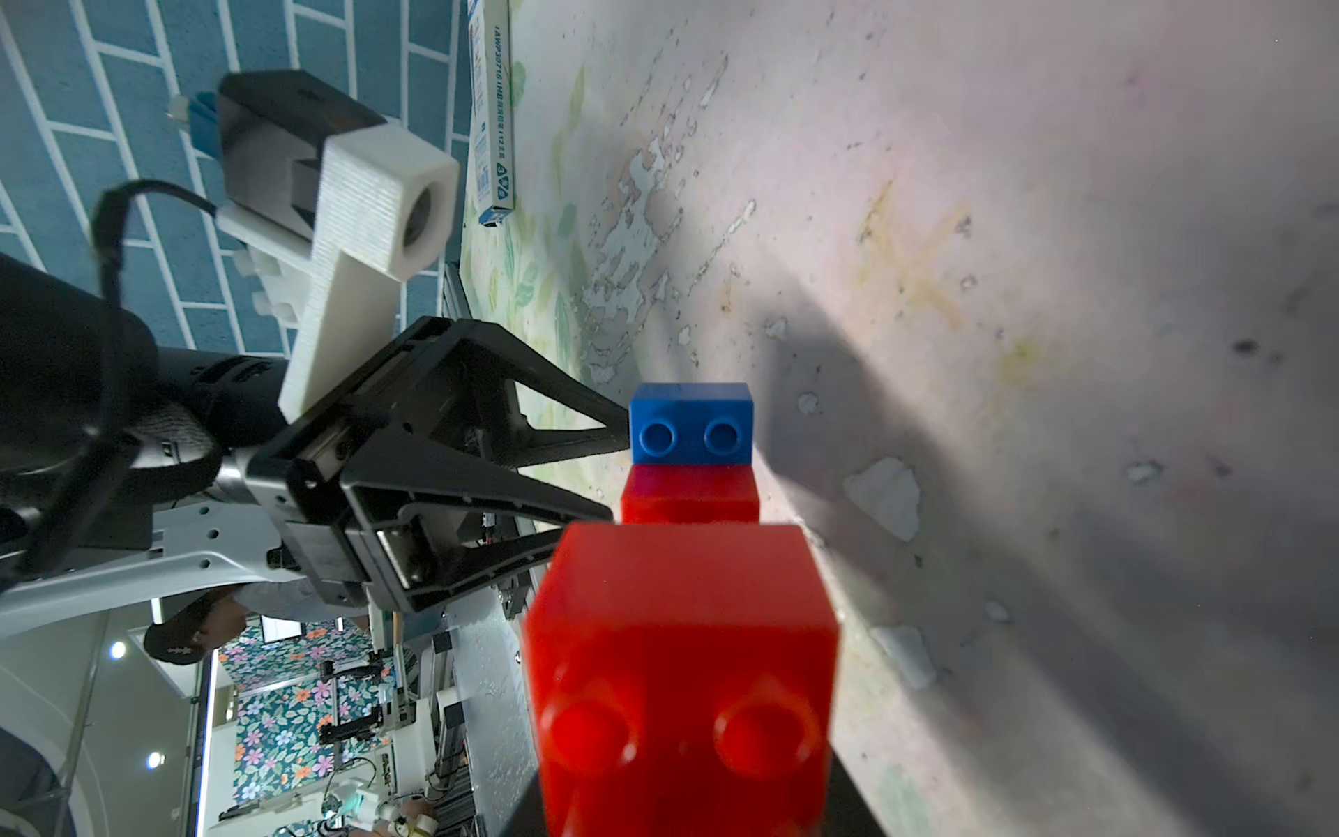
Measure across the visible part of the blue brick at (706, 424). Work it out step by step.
Physical size ≈ 3.0 cm
Edges: (630, 424), (752, 424)
Apparent size = 752 − 630 = 122 px
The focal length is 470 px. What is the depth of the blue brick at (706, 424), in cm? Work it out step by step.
Depth = focal length × physical size ÷ apparent size = 470 × 3.0 ÷ 122 = 11.6 cm
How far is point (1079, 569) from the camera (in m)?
0.083
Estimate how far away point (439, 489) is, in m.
0.139
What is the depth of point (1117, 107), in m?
0.076
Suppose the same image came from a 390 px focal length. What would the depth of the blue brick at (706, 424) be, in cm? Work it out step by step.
Depth = focal length × physical size ÷ apparent size = 390 × 3.0 ÷ 122 = 9.6 cm
